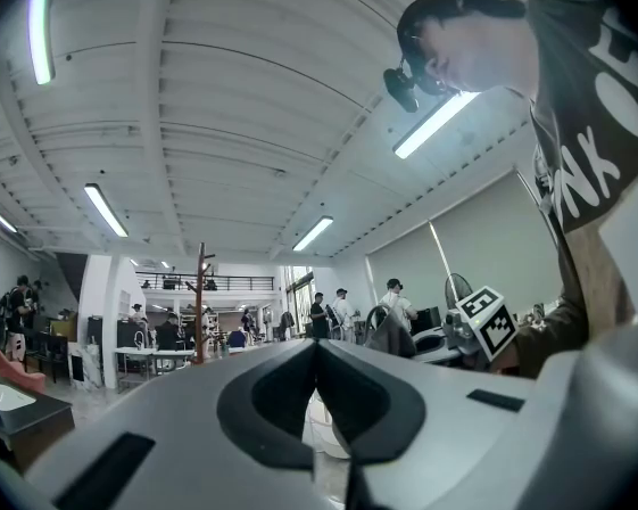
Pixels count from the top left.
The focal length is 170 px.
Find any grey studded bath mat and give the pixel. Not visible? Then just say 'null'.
null

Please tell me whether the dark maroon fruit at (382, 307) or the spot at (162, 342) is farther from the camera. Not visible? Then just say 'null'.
null

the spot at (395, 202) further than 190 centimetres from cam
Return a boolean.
true

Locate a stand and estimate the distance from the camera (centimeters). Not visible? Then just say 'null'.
(199, 304), 82 centimetres

